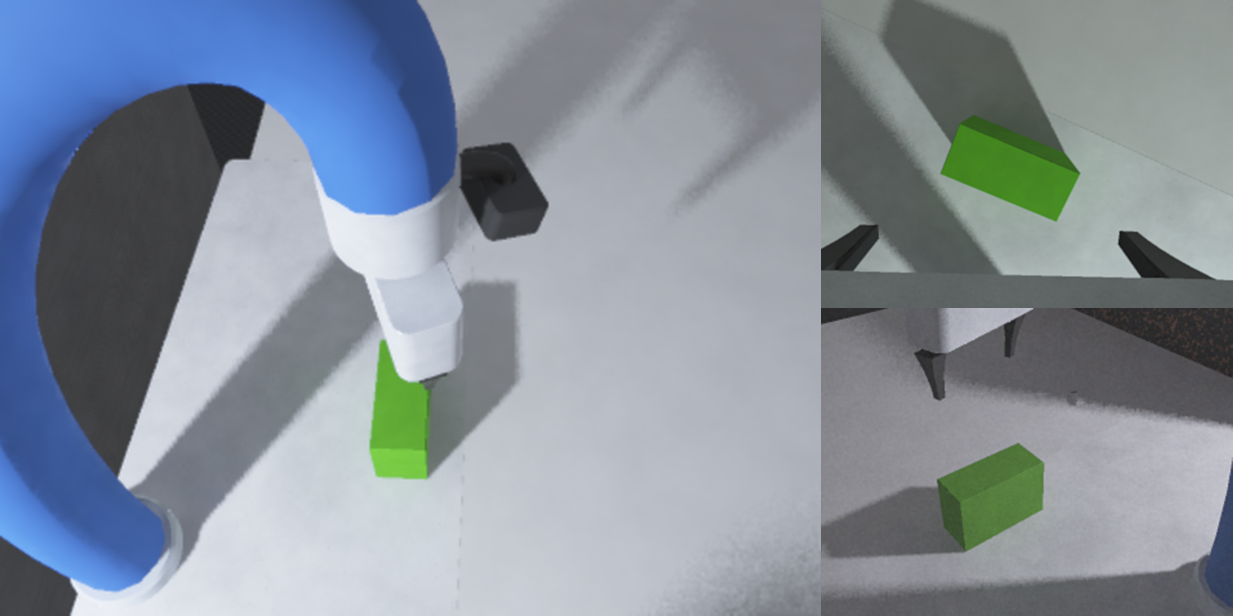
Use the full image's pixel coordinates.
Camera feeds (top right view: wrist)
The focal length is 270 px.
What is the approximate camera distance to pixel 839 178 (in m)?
0.29

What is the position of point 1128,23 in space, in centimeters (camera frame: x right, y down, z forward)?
(9.8, -12.7, 26.4)

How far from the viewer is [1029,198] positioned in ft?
0.74

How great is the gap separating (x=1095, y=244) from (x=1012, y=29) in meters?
0.25

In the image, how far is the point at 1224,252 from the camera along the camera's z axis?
325mm

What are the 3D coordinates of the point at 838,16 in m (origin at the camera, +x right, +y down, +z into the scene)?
(-0.191, -0.139, 0.250)

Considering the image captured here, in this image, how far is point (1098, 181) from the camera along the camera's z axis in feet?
0.99

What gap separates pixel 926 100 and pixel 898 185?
0.332 feet

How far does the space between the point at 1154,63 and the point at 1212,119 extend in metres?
0.08

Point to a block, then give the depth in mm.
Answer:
[1011, 167], 220 mm

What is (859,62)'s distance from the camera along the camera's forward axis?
10.30 inches

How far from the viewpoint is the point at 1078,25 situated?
263 millimetres

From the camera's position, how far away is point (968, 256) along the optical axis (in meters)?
0.32

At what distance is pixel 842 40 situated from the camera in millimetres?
256
